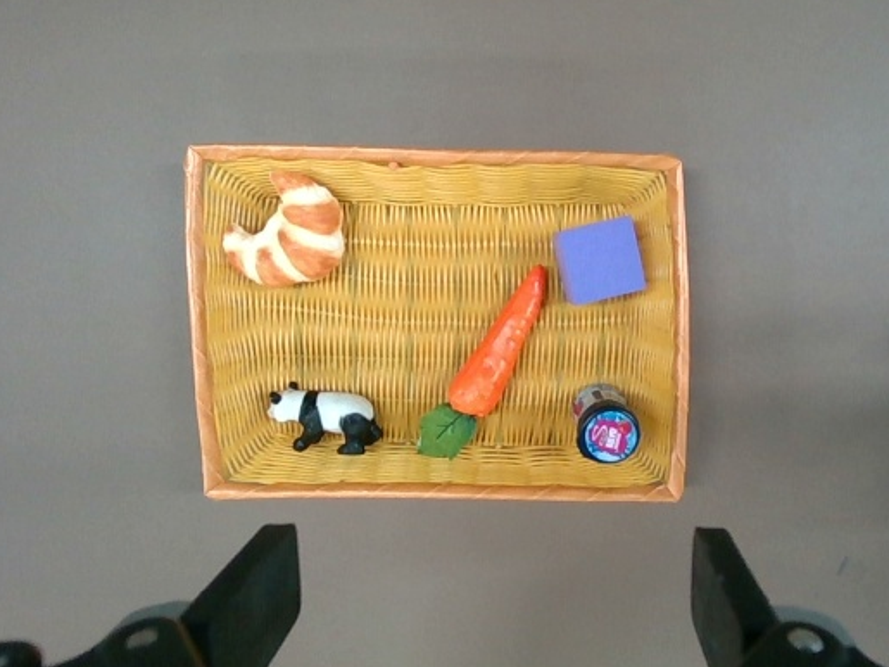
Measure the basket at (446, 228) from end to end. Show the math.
Physical size ≈ 39.7 cm
Edges: (191, 322), (687, 324)
Apparent size = √((687 − 191)² + (324 − 322)²) = 496 px
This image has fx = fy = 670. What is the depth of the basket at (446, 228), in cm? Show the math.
Distance = focal length × physical size ÷ apparent size = 670 × 39.7 ÷ 496 = 53.6 cm
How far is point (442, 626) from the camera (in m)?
0.622
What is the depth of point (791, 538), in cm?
62.8
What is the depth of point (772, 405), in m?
0.617
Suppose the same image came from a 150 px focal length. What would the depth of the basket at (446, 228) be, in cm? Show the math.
Distance = focal length × physical size ÷ apparent size = 150 × 39.7 ÷ 496 = 12.0 cm
